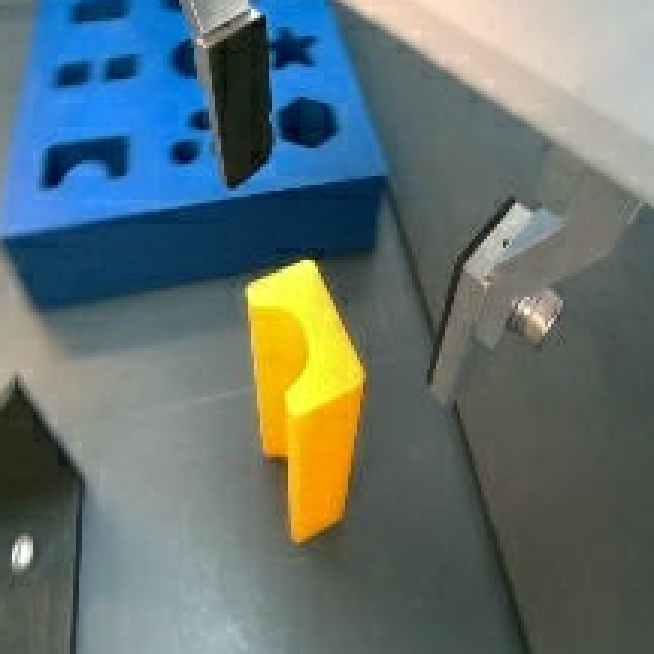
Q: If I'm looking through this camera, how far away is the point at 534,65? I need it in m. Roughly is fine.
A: The depth is 0.07 meters.
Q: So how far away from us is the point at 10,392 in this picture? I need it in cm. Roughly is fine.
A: It's roughly 19 centimeters from the lens.
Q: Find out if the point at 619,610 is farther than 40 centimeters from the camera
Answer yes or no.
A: no
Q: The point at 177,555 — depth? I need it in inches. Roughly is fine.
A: I'd estimate 9 inches.
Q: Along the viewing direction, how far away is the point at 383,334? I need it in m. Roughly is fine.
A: About 0.30 meters.
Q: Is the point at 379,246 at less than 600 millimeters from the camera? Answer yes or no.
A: yes
